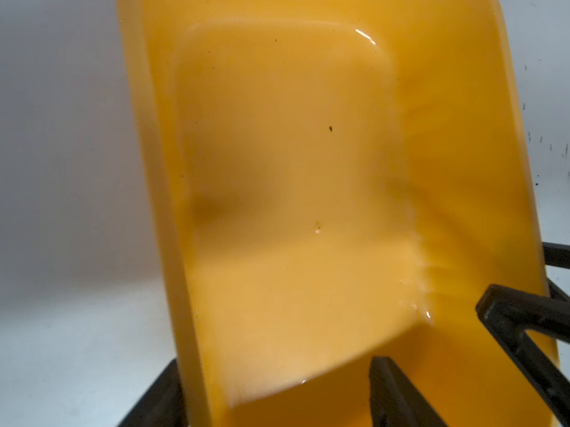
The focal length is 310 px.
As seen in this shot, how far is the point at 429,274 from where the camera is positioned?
0.195 metres

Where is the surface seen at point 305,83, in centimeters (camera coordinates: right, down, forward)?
(1.1, -6.7, 16.5)

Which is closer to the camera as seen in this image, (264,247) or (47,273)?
(47,273)

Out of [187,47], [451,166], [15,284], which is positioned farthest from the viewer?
[451,166]

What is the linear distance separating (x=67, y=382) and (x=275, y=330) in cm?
8.9

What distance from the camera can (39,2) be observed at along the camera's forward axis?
12.1 cm

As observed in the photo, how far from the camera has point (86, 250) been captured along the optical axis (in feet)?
0.421

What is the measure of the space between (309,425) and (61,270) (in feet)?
0.453

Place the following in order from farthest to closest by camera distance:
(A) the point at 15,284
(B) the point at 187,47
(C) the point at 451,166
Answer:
(C) the point at 451,166, (B) the point at 187,47, (A) the point at 15,284

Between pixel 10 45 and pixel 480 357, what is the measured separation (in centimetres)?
26.1

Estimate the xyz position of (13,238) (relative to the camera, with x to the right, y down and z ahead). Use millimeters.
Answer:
(-105, 9, 118)

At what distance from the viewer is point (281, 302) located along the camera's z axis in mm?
161

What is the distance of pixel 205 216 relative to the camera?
0.145 m

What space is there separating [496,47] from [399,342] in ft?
0.516

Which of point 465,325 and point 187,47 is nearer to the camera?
point 187,47

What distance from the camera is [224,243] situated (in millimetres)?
149

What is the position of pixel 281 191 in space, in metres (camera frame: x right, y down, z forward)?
(-0.002, -0.011, 0.161)

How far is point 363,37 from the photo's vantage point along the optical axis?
17.7 centimetres

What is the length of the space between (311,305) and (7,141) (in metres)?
0.151

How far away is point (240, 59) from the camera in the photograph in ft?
0.496

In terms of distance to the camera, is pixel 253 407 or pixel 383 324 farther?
pixel 383 324

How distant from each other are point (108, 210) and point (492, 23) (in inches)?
7.44

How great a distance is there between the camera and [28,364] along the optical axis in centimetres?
12.1
